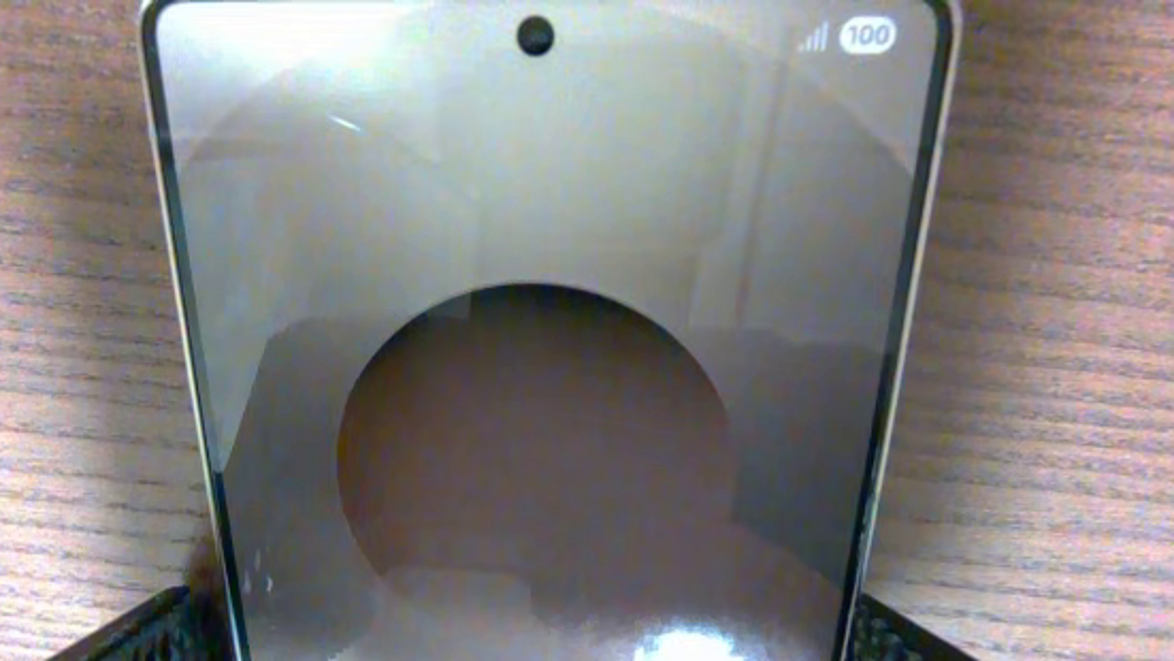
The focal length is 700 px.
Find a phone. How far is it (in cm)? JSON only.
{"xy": [546, 216], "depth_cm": 6.8}
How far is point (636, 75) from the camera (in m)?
0.064
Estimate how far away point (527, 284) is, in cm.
7.1
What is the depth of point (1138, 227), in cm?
7.8
